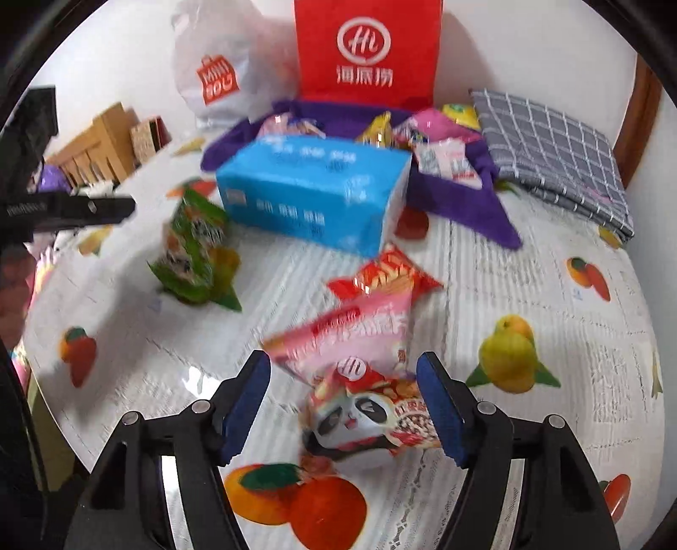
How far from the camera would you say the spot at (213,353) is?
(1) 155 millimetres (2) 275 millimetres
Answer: (1) 155 millimetres
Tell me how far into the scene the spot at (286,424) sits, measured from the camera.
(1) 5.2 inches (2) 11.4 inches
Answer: (1) 5.2 inches
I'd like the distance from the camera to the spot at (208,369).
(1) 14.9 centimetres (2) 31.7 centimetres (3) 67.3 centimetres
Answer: (1) 14.9 centimetres
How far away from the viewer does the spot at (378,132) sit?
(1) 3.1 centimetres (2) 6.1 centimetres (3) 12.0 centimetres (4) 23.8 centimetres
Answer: (4) 23.8 centimetres
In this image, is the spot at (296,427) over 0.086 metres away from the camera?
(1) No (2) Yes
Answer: (2) Yes
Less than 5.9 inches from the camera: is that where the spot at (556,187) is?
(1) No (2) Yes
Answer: (1) No
